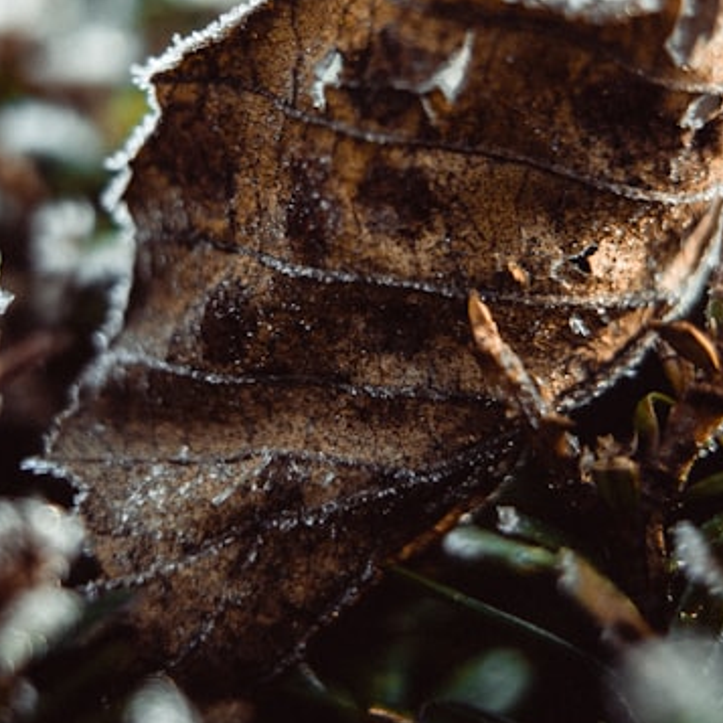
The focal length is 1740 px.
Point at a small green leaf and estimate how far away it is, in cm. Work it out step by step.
Location: (499, 616)
Edges: (391, 568), (602, 665)
Span in the image = √((602 - 391)² + (665 - 568)²) = 232 px
Actual span ≈ 1.2 cm
Distance from the camera = focal length · actual span / span in the image = 1740 · 1.2 / 232 = 9.0 cm
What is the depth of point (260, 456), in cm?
9.2
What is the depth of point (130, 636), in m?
0.088
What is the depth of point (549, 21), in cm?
8.6
